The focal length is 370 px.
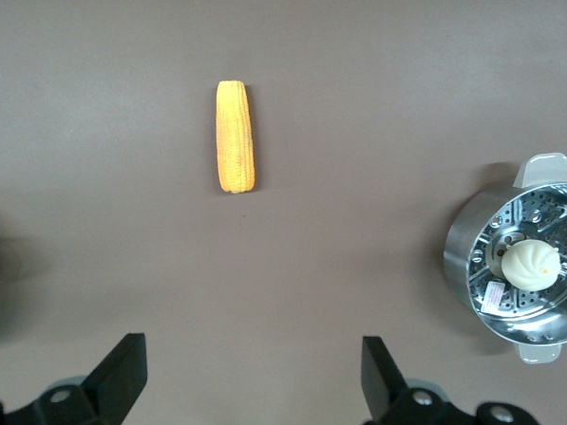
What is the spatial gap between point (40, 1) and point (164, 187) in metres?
0.306

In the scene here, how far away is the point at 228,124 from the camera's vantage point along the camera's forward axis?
496mm

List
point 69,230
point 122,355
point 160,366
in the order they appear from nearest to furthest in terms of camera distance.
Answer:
point 122,355
point 69,230
point 160,366

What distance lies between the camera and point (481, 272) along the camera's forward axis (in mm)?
598

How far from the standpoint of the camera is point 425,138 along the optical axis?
552 millimetres

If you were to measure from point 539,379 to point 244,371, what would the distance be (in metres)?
0.514

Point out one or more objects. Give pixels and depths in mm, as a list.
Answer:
- pale bun (528, 264): 550 mm
- steel steamer (464, 257): 519 mm

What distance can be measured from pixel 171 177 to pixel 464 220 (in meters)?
0.447

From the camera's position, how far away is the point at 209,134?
0.546m

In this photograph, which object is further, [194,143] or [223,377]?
[223,377]

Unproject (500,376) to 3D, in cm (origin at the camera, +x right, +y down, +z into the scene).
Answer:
(37.8, 28.5, 63.6)

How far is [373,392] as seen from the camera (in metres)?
0.131

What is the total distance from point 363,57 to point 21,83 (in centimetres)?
49.7

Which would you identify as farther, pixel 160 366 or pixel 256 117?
pixel 160 366

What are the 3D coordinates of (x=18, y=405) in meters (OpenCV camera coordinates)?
(-0.459, 0.335, 0.631)

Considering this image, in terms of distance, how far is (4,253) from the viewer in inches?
22.70

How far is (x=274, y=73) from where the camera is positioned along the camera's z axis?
530mm

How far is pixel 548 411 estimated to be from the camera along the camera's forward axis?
0.651 m
